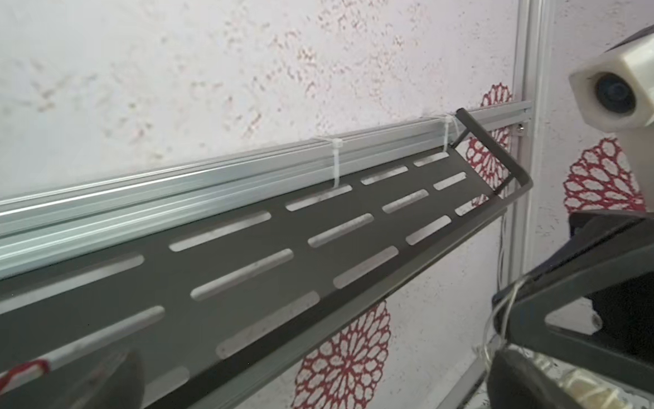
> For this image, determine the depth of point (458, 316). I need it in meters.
0.584
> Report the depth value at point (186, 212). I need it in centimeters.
24.0
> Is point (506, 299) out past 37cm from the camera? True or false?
false
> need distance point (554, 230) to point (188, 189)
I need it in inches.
27.9
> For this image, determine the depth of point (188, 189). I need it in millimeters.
242
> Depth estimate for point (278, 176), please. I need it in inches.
11.4
